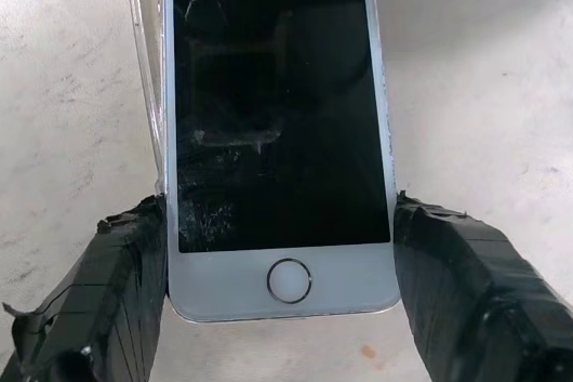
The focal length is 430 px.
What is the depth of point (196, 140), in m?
0.10
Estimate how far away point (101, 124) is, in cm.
11.5
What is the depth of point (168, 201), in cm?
10.1
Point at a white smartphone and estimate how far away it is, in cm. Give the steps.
Location: (280, 173)
Edge pixels: (166, 122), (386, 115)
Size in the image = √((386 - 166)² + (122 - 115)²) = 220 px
Physical size ≈ 5.4 cm
Distance = focal length · physical size / size in the image = 430 · 5.4 / 220 = 10.6 cm
